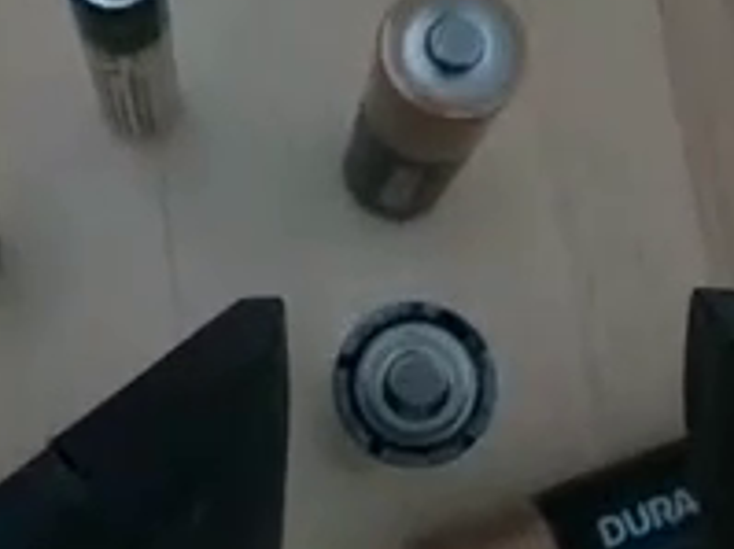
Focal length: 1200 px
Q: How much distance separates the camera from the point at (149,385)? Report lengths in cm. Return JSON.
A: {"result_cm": 8.7}
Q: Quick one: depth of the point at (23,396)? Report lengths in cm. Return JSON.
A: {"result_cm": 14.7}
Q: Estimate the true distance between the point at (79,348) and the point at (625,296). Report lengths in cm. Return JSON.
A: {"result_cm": 6.9}
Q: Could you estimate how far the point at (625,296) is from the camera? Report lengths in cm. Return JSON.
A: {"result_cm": 15.6}
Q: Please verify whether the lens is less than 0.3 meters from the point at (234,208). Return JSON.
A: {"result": true}
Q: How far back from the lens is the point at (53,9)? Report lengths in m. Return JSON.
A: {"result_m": 0.155}
